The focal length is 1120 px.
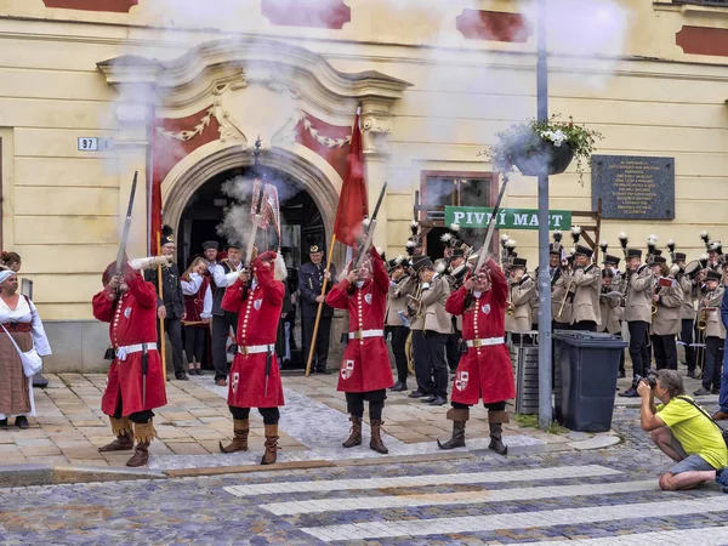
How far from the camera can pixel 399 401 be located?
1227 cm

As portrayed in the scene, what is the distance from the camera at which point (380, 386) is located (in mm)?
9477

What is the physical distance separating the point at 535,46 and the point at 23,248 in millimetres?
7004

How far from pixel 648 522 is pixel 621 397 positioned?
6.01 meters

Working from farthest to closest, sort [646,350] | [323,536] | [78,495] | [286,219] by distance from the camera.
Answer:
[286,219], [646,350], [78,495], [323,536]

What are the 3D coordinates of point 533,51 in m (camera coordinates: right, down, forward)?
(2.21, -2.89, 14.66)

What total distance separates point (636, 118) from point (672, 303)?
11.5ft

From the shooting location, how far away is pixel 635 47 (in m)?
15.8

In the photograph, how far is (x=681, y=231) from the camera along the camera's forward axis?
640 inches

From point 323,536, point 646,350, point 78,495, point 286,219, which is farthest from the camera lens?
point 286,219

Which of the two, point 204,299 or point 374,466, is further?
point 204,299

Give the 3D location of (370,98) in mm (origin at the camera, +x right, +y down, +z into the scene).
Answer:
(87, -2273, 14641)

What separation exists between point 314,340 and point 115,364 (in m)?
5.60

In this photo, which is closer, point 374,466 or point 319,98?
point 374,466

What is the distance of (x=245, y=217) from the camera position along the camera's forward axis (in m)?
14.9

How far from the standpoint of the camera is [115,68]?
541 inches

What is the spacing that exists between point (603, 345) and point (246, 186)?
21.8 ft

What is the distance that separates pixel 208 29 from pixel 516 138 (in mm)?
4811

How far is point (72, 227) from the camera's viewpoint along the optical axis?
13.9 metres

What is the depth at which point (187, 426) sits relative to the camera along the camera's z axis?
34.3 feet

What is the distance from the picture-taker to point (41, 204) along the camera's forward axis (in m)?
13.7

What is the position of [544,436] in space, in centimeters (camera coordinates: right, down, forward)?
(165, 149, 1024)

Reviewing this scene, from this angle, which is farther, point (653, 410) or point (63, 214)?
point (63, 214)
